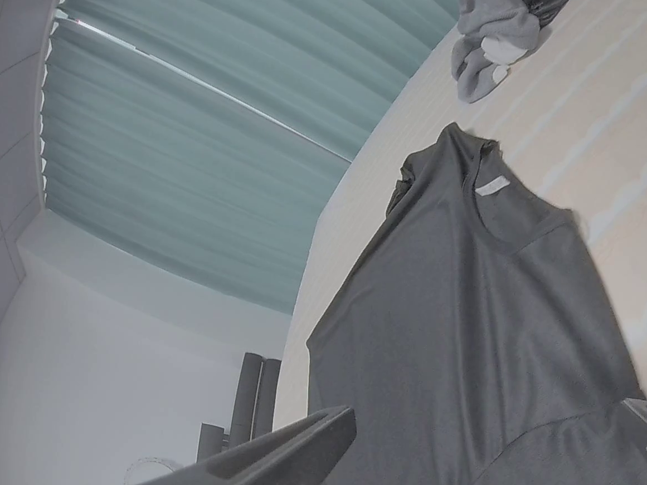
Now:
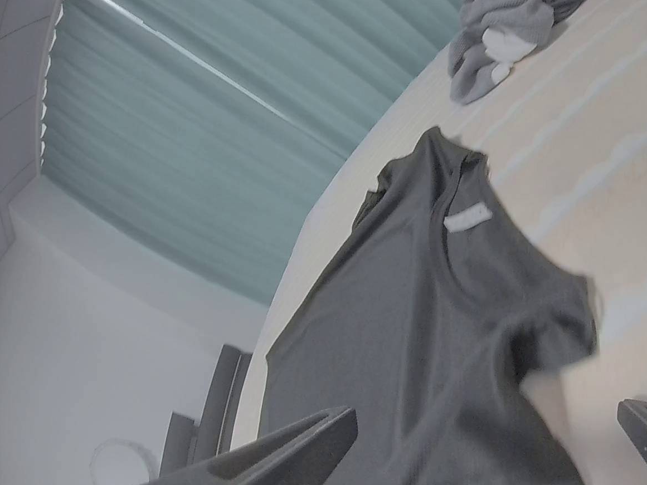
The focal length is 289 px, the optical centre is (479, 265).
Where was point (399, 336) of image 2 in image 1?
[449, 279]
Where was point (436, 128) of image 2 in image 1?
[454, 125]
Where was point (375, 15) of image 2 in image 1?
[366, 21]
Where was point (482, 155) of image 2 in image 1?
[495, 142]
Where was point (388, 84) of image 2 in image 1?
[385, 86]
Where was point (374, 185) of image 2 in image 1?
[399, 176]
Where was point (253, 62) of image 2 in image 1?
[251, 77]
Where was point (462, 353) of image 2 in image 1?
[502, 274]
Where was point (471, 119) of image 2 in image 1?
[480, 115]
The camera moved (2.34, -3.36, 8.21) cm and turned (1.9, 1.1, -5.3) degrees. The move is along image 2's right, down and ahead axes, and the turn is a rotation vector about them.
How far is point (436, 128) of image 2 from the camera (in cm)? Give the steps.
Match in image 1: (454, 125)
Lens distortion: too large to triangulate
Depth by eye ~ 30.9 cm
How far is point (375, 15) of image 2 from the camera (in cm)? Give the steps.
Match in image 1: (366, 21)
Lens distortion: too large to triangulate
Depth by eye ~ 107.3 cm
